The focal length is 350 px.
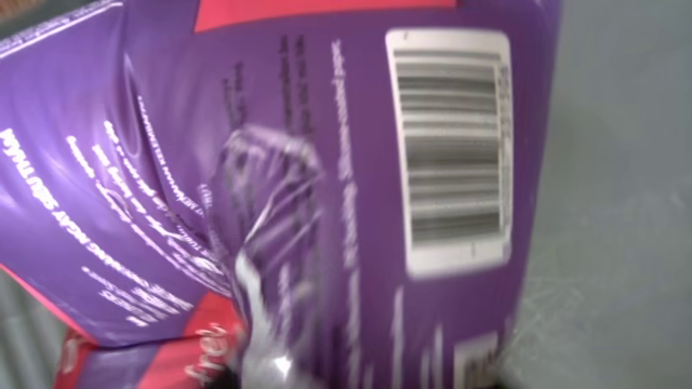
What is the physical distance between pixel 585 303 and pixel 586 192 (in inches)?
1.58

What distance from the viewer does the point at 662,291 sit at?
123mm

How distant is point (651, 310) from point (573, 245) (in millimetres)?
35

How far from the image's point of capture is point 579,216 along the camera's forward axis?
125 millimetres

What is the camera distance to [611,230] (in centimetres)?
12.4

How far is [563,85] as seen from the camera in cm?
12.3

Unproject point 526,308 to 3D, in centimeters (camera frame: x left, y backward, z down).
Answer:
(-6.6, -12.8, 4.1)

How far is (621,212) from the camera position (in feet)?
0.41

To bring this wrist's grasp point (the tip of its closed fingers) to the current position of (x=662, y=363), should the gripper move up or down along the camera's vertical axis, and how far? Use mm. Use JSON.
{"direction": "down", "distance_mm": 26}

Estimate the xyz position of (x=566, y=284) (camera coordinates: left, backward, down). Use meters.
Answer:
(-0.080, -0.127, 0.032)

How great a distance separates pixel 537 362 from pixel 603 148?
81 mm

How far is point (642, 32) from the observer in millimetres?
119

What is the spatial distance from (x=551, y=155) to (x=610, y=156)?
0.02 m

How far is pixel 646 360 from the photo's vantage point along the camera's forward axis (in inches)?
4.93

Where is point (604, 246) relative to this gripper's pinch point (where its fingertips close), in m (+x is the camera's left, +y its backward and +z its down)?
(-0.093, -0.029, -0.015)

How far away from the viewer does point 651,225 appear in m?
0.12

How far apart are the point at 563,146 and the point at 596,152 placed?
11mm

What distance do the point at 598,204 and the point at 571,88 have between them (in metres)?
0.04

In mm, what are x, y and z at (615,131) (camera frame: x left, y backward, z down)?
(-94, -122, -23)

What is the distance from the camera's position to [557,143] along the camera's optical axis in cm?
12.5

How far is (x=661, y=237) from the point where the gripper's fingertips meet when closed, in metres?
0.12
